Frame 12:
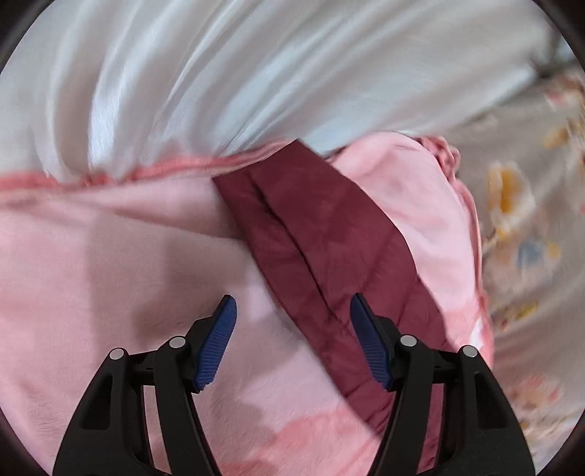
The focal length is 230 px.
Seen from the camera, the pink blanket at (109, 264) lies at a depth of 87 millimetres.
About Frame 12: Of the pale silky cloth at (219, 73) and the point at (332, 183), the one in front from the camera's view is the pale silky cloth at (219, 73).
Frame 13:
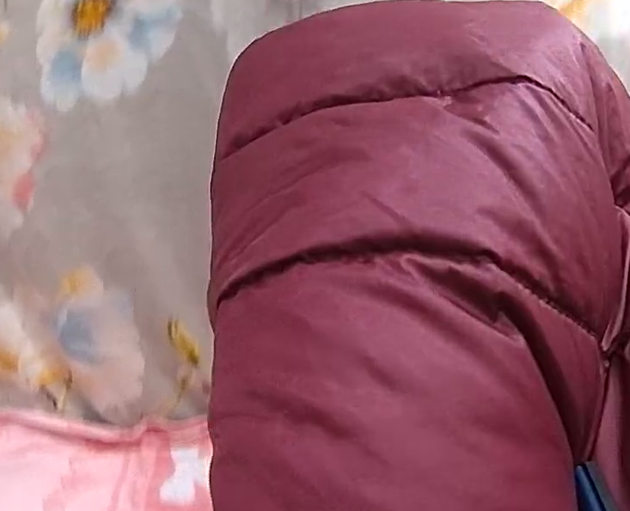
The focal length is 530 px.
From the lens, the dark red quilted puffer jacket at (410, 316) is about 91 millimetres away.
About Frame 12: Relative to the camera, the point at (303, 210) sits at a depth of 148 millimetres.
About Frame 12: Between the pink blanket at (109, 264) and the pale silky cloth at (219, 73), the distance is 119 millimetres.
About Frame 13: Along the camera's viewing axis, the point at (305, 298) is 95 millimetres out.
